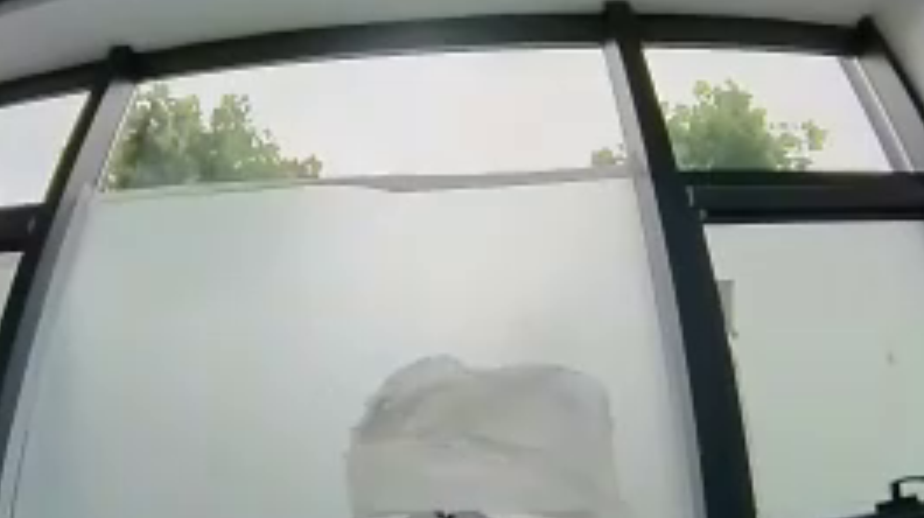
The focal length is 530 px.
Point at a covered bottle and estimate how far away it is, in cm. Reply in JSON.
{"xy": [484, 432], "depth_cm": 44.7}
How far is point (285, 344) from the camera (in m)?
1.205
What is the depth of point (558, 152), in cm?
138.5
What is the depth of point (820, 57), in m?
1.509
